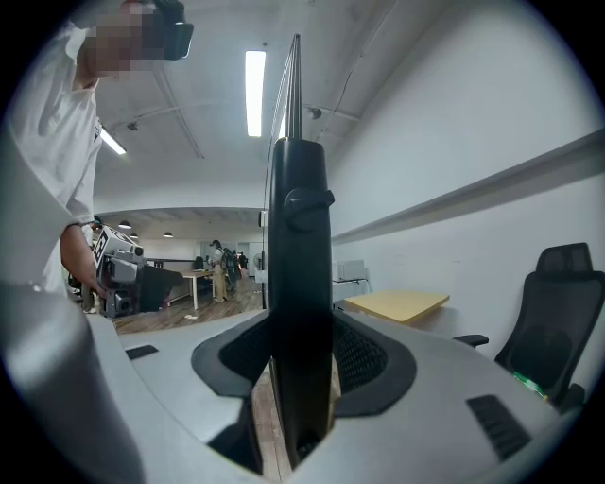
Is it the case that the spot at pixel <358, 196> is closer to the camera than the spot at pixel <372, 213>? No.
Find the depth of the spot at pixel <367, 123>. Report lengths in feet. ~5.2 ft.
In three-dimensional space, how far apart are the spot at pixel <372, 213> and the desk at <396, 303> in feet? ~3.8 ft.
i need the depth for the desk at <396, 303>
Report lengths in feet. ~2.9 ft.
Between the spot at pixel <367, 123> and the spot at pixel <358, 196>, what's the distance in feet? ~3.6 ft.
